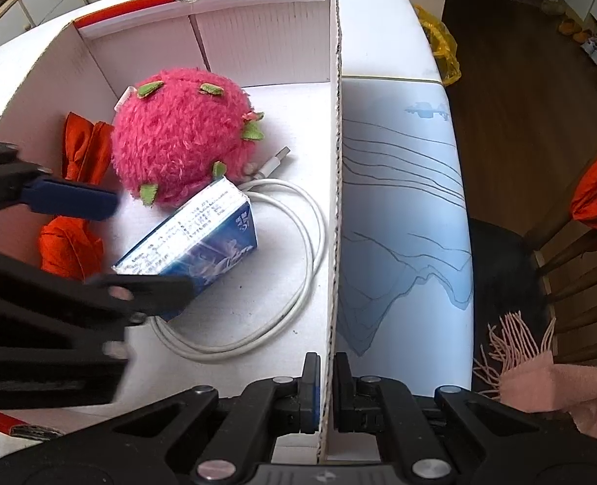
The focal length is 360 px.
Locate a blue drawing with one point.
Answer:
(401, 222)

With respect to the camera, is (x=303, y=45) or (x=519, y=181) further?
(x=519, y=181)

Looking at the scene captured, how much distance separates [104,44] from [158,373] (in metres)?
0.260

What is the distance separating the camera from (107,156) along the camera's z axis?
24.3 centimetres

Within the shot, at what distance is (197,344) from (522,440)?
18.4 cm

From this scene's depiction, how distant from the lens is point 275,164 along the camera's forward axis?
0.252 m

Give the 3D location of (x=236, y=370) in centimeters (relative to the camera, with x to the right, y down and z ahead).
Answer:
(-3.7, 7.3, 19.9)

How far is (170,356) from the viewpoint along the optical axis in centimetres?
20.5

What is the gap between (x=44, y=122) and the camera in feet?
0.675

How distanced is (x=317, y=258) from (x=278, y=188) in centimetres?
5.9

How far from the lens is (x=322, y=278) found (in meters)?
0.219

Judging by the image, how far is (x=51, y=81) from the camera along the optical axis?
19.9 centimetres

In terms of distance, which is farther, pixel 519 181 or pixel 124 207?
pixel 519 181

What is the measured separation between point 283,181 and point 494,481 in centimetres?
22.0

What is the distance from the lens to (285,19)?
23.9 cm

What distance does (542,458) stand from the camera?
0.155 feet

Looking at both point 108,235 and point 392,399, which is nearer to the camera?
point 392,399

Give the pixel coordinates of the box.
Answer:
(334, 168)

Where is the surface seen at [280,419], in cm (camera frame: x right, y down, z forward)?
(-0.5, 4.2, 8.1)
